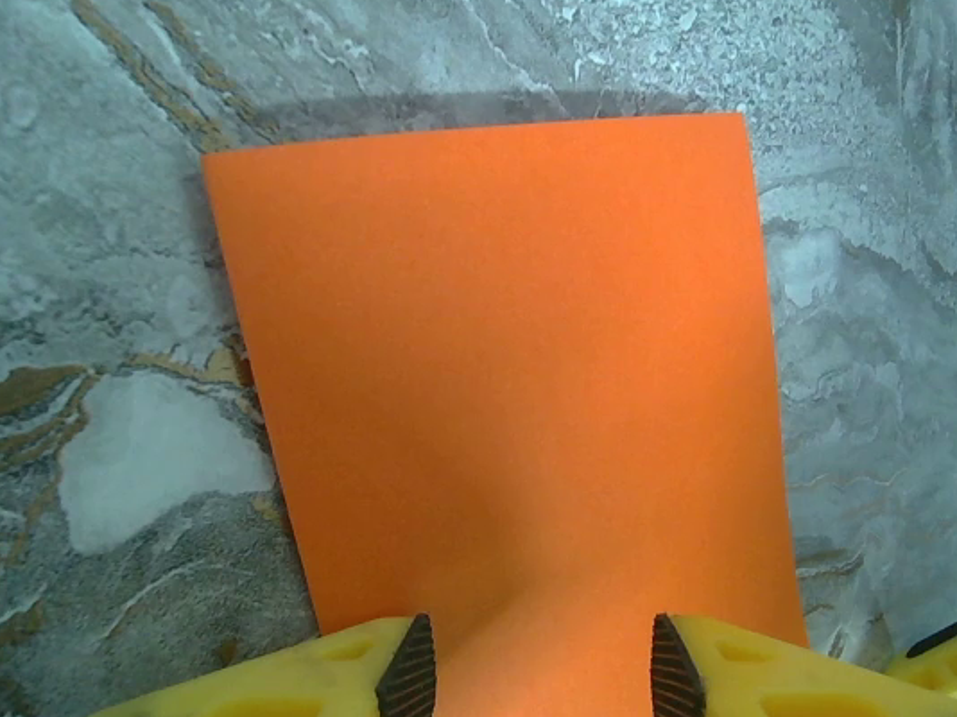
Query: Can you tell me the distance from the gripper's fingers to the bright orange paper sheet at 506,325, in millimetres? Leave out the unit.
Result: 46
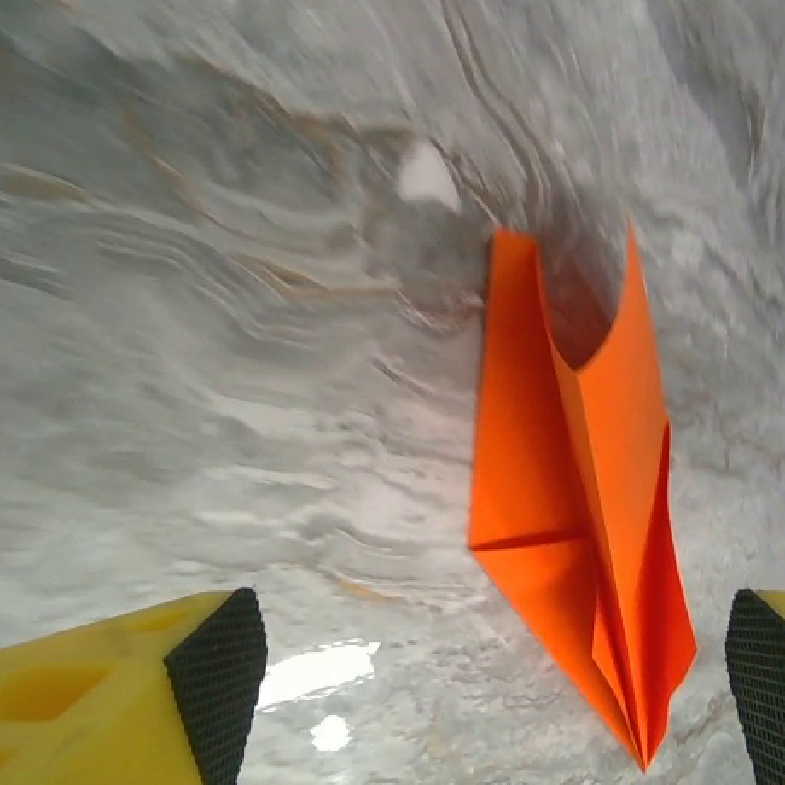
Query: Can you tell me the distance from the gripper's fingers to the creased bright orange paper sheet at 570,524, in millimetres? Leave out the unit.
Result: 139
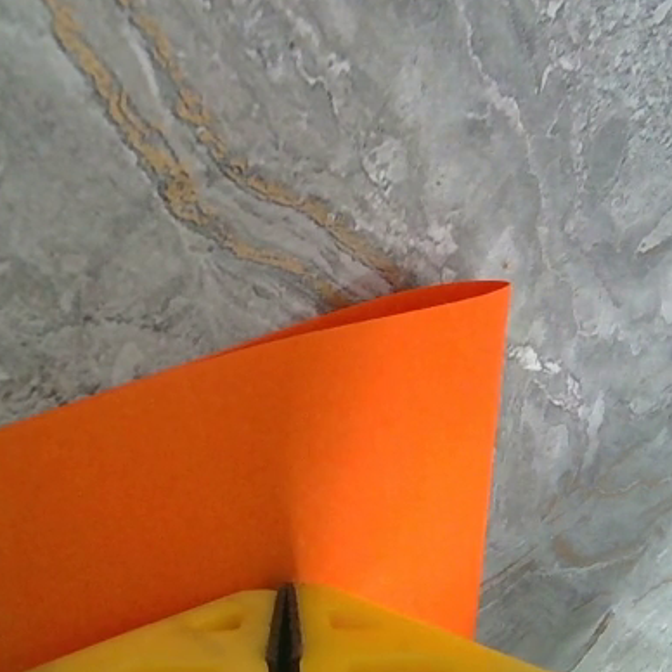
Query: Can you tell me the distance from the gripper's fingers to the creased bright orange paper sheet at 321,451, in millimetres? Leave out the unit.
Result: 26
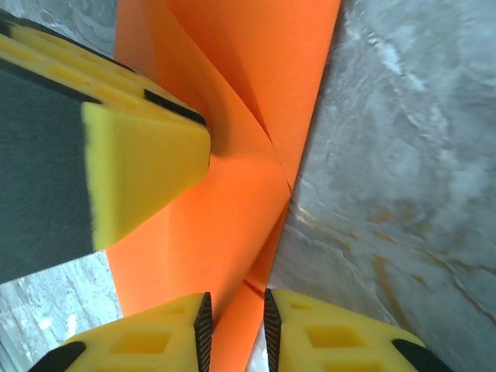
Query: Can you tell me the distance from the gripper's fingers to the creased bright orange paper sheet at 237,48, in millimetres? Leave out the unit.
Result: 74
